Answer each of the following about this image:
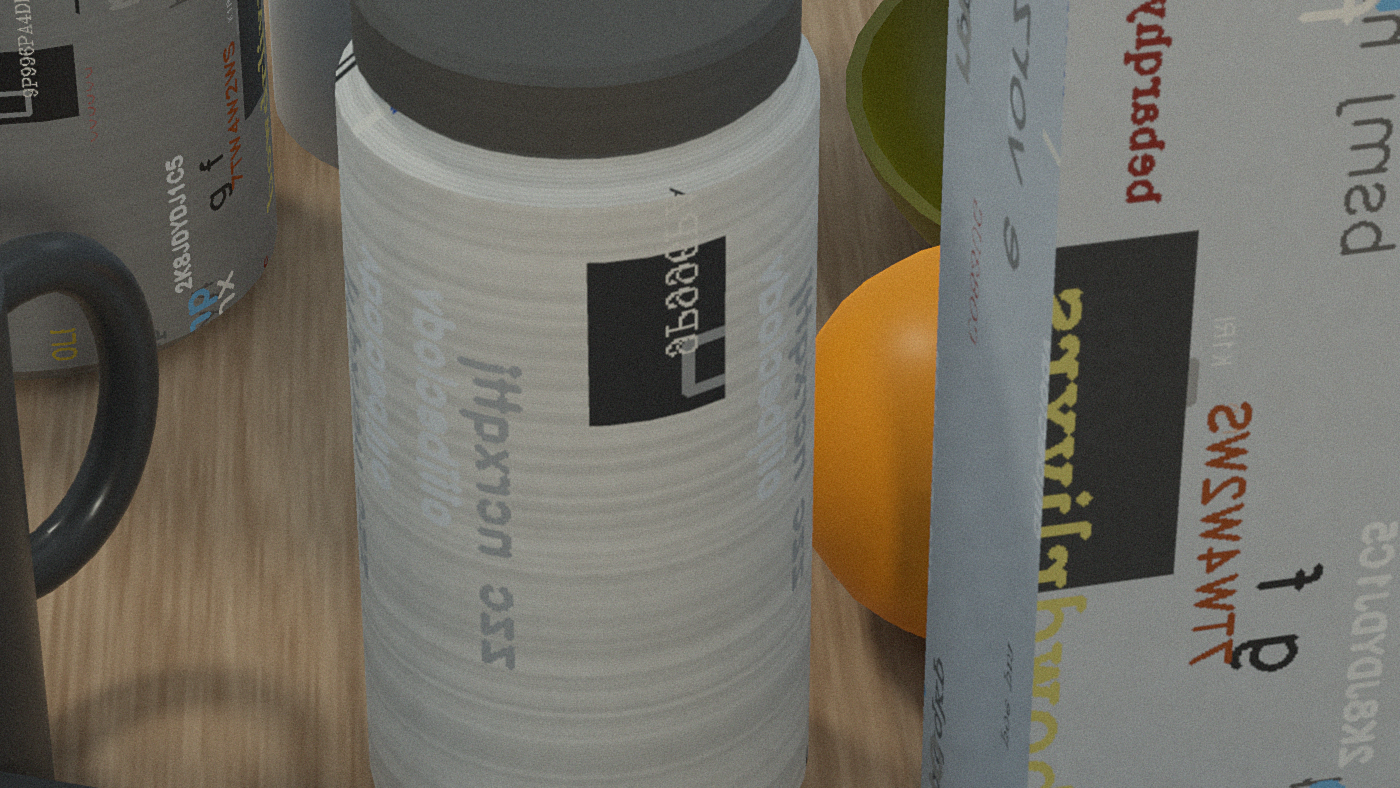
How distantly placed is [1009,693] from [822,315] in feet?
0.642

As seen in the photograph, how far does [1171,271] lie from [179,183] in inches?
10.11

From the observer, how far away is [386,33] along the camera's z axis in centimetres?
65.7

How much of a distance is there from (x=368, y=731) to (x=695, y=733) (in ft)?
0.203

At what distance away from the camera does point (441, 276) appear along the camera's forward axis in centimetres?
66.6

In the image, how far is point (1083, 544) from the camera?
655mm

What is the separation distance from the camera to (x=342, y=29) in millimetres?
889

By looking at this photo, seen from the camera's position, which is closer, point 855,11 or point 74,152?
point 74,152

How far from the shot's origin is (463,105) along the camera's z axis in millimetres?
651

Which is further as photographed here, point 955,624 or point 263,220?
point 263,220

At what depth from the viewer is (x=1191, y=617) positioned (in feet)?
2.188

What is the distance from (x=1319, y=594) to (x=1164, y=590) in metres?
0.024

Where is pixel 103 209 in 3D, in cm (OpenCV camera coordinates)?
(-10.5, -3.3, 82.7)

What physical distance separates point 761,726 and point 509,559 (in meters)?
0.057

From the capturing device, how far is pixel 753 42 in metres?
0.655

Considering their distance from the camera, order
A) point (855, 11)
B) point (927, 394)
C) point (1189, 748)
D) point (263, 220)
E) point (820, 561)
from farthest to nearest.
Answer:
point (855, 11)
point (263, 220)
point (820, 561)
point (927, 394)
point (1189, 748)

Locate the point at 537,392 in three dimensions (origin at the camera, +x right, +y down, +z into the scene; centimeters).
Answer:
(-2.3, 0.0, 67.2)

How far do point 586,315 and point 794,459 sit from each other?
54 millimetres

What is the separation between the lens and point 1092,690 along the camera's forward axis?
0.671 m

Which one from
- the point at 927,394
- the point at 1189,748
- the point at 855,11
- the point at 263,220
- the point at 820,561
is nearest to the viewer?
the point at 1189,748

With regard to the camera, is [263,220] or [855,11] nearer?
[263,220]

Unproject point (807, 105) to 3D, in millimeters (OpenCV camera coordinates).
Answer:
(15, -42, 674)

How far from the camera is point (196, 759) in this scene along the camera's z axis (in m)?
0.762
